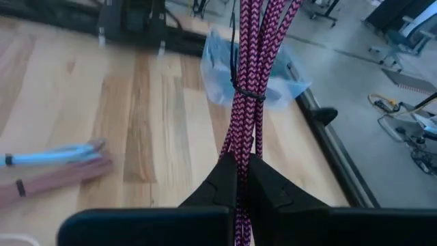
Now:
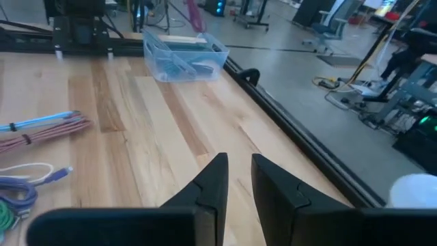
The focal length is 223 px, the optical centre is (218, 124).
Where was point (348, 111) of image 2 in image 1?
[401, 144]
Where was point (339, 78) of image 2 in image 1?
[400, 103]
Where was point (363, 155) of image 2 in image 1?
[404, 200]
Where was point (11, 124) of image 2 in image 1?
[8, 158]
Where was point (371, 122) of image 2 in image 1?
[424, 164]
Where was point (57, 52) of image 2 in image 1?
[100, 38]
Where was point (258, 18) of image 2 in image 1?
[327, 10]
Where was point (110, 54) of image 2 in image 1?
[161, 50]
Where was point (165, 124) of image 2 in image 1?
hidden
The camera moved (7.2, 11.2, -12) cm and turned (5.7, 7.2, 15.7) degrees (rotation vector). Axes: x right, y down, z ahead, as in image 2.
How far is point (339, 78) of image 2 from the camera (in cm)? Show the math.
Match in image 1: (400, 103)
Lens distortion: small
Without the rotation = (400, 103) rotated by (-5.7, -7.2, -15.7) degrees = (348, 86)
Parallax in x = 348 − 339 = 9 px, too small to triangulate
Estimated depth ≈ 335.3 cm
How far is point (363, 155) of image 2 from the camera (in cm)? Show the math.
Match in image 1: (404, 200)
Lens distortion: small
Without the rotation = (404, 200) rotated by (-5.7, -7.2, -15.7) degrees = (380, 170)
Parallax in x = 380 − 363 = 17 px
Pixels from centre = 380 − 218 = 162 px
Depth = (focal length × move right − pixels from centre × move ahead) ÷ parallax = (223 × 7.2 − 162 × (-12)) ÷ 17 = (1605.6 − (-1944)) ÷ 17 = 3549.6 ÷ 17 = 208.8 cm
